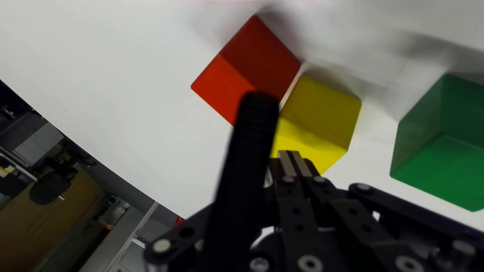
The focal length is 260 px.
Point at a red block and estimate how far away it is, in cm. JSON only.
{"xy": [253, 68], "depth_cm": 16.7}
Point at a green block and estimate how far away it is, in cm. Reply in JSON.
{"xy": [450, 128], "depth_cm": 12.7}
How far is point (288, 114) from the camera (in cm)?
17.4
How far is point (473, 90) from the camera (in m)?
0.145
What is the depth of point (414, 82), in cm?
16.5
